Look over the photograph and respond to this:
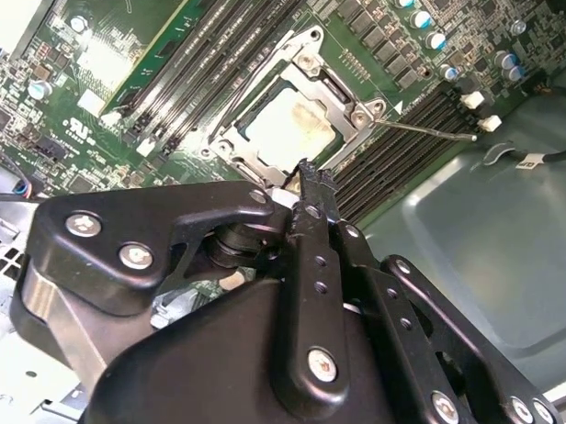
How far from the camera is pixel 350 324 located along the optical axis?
3.44 inches

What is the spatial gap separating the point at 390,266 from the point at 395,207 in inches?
5.67

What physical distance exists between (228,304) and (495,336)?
135 millimetres

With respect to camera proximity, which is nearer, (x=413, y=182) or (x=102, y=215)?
(x=102, y=215)

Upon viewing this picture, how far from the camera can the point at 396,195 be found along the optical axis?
0.818 ft

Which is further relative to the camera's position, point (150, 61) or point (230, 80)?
point (230, 80)

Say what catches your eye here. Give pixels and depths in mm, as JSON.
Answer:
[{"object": "thin silvery lever", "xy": [423, 129], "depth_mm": 221}]

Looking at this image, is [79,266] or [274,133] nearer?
[79,266]

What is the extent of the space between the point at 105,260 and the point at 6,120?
0.207 m

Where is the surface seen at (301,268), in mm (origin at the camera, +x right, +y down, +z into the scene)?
(4, 13, 86)

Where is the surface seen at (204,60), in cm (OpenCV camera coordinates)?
(-4.3, -8.3, 19.8)

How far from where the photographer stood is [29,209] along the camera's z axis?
0.259 meters

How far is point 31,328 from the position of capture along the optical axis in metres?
0.075

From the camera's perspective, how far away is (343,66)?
20.4 cm

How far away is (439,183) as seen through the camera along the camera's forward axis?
24.0 cm

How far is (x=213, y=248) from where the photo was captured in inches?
4.21

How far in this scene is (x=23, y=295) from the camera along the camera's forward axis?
2.87 inches

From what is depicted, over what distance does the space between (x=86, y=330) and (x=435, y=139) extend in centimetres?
21.9
